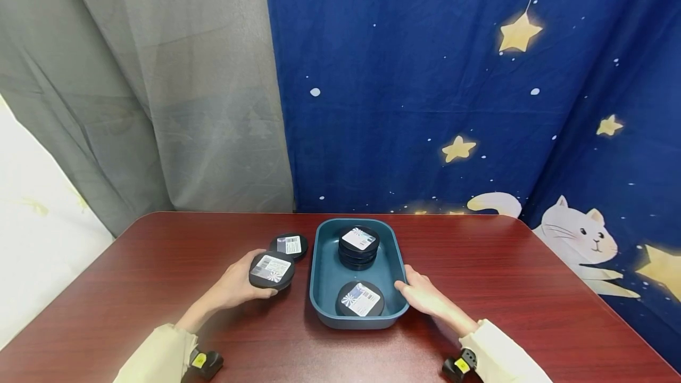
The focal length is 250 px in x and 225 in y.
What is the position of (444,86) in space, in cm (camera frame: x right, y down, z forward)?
(18.7, -22.3, 48.1)

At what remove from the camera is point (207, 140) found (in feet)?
1.783

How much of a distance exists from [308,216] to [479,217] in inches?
18.56

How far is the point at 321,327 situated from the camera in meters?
0.411

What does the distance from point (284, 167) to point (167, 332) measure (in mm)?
368

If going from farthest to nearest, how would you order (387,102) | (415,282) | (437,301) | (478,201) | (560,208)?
(478,201)
(560,208)
(387,102)
(415,282)
(437,301)

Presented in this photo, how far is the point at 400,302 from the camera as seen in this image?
17.36 inches

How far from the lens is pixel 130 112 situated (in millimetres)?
575

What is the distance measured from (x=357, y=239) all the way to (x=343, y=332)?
174 millimetres

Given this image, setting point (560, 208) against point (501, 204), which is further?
point (501, 204)

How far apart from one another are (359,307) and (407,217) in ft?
1.098

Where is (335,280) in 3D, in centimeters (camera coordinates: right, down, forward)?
(-2.3, 19.7, 49.7)

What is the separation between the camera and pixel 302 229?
593 mm

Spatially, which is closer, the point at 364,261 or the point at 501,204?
the point at 364,261

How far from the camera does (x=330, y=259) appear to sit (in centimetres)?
53.0

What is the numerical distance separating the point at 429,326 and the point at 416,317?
0.024m

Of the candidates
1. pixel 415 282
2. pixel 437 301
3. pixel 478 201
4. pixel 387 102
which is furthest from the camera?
pixel 478 201

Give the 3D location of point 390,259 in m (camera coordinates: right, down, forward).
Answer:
(0.089, 0.157, 0.514)

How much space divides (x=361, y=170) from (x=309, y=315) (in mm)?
344

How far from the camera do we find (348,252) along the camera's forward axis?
0.496 m

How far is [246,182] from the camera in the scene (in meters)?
0.592

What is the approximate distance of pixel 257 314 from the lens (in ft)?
1.381

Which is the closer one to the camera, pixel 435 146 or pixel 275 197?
pixel 435 146
